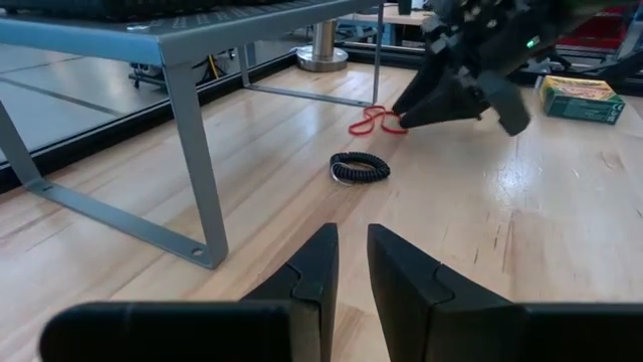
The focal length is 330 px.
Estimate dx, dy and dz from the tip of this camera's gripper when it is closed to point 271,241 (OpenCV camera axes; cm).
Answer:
(-4.6, 2.1, 11.6)

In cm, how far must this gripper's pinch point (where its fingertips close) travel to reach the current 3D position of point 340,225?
13.1

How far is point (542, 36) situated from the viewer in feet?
0.923

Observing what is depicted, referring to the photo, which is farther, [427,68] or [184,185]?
[427,68]

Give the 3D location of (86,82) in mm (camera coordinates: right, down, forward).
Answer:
(-2466, -1048, 3344)

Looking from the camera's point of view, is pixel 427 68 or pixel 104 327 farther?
pixel 427 68

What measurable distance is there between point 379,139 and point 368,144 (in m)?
0.019

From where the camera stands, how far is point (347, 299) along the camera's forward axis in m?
0.186

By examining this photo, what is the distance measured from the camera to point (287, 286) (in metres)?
0.065

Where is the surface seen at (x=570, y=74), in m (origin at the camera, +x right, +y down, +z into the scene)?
(0.380, -0.168, 0.496)

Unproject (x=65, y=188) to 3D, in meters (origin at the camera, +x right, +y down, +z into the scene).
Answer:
(-0.223, 0.004, 0.277)

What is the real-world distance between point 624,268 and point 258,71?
51.0 cm

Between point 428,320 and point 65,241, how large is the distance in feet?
0.855

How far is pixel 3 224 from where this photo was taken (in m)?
0.241

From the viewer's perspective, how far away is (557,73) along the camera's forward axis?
503 millimetres

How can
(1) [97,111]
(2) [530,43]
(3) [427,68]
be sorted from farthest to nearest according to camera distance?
(1) [97,111], (3) [427,68], (2) [530,43]

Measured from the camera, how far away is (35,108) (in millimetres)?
2752

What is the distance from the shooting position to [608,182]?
0.939ft

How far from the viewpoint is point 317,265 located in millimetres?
74

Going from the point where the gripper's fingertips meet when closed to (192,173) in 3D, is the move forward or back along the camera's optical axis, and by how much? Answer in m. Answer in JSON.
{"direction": "forward", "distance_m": 0.055}

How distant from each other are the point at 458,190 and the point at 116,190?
29.4 cm

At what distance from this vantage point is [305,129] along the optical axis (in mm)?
382

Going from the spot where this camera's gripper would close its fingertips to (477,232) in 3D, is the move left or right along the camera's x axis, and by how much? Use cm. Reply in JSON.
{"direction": "right", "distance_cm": 10.0}

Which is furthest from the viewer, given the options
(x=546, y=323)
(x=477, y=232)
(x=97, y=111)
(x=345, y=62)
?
(x=97, y=111)

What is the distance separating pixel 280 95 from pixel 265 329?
0.479 m

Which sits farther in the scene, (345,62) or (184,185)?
(345,62)

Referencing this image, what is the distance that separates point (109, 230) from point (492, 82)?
31.6 cm
